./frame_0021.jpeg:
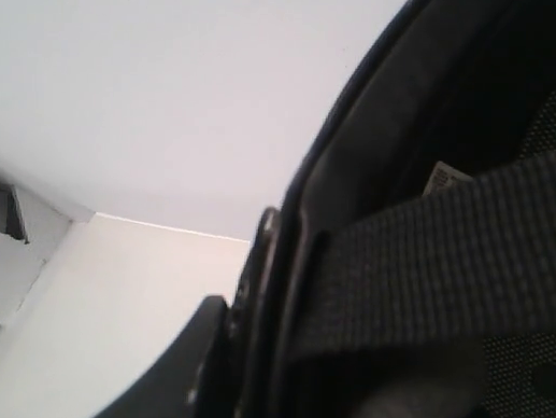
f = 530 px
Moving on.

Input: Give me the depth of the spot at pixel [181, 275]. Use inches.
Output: 49.2 inches
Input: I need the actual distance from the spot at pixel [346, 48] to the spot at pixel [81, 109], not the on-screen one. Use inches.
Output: 21.7 inches
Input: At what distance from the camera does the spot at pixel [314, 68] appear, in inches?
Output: 21.6 inches
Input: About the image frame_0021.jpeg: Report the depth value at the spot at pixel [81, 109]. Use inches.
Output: 34.9 inches
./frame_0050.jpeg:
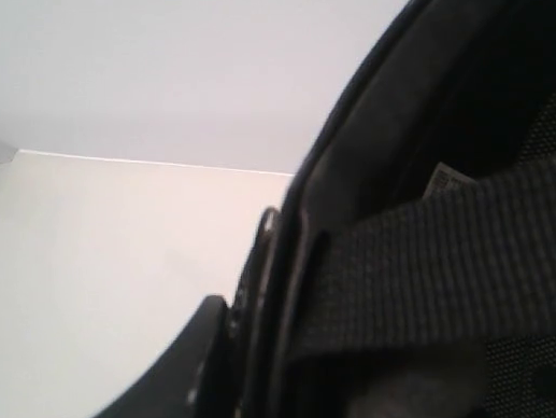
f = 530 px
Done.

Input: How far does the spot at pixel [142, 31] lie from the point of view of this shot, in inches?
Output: 28.2 inches
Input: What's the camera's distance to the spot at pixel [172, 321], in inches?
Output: 38.2 inches
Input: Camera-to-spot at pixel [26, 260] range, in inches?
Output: 51.1 inches
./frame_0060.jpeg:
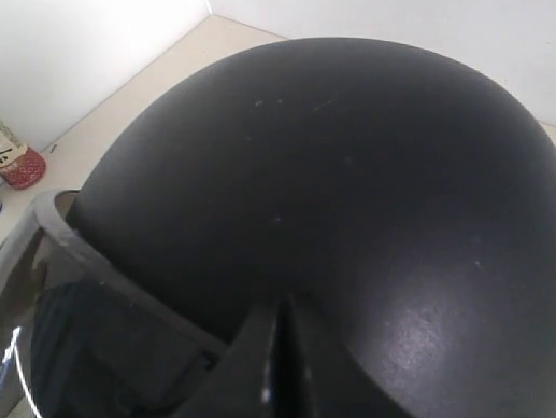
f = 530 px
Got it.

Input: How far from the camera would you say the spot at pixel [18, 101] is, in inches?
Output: 33.9 inches
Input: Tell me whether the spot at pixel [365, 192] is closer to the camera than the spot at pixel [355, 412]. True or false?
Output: false
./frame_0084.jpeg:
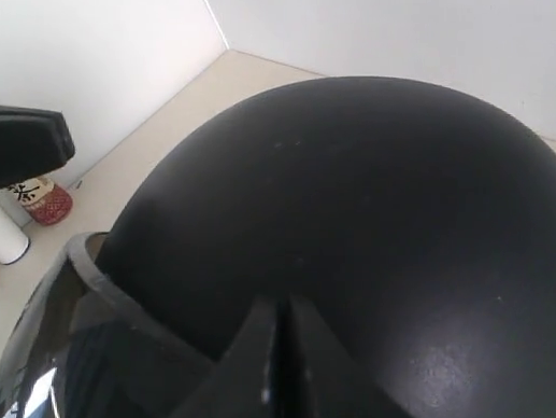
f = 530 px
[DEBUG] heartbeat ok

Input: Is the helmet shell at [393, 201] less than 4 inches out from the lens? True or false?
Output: false
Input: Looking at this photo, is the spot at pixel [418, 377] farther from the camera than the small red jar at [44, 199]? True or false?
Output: false
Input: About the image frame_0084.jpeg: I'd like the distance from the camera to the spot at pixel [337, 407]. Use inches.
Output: 2.9 inches
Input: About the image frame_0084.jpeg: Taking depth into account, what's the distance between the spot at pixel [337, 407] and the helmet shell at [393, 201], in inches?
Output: 3.4 inches
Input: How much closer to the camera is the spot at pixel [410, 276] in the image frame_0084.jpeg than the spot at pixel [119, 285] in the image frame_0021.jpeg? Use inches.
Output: 48.8 inches
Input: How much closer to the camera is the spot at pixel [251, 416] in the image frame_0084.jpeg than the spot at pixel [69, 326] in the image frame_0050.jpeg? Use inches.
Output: 41.1 inches
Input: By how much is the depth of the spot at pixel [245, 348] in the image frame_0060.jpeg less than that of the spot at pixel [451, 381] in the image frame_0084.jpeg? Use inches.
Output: 1.7 inches
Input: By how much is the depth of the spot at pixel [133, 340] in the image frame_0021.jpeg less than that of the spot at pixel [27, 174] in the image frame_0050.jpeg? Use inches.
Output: 7.6 inches
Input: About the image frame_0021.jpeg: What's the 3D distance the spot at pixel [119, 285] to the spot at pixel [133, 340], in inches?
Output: 6.9 inches
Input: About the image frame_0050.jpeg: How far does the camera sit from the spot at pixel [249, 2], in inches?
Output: 23.3 inches
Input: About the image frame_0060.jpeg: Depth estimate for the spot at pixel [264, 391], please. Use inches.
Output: 3.1 inches
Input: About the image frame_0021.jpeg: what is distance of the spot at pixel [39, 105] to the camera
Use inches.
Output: 37.0 inches
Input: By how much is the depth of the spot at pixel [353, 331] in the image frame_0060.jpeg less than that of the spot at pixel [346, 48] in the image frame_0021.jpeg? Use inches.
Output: 14.6 inches
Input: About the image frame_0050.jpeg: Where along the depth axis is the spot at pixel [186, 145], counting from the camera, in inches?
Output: 40.3 inches
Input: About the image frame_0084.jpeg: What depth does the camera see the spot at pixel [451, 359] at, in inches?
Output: 5.3 inches
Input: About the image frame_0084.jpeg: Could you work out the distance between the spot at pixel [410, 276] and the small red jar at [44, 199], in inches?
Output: 33.0 inches
